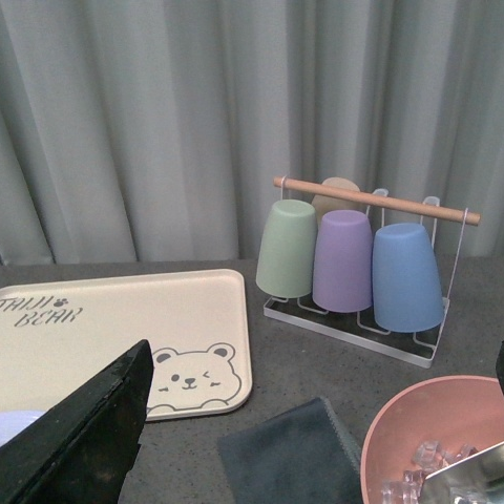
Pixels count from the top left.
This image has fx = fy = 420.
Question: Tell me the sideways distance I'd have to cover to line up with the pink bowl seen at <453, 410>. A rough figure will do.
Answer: 14 centimetres right.

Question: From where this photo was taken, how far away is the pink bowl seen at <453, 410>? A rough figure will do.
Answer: ~37 centimetres.

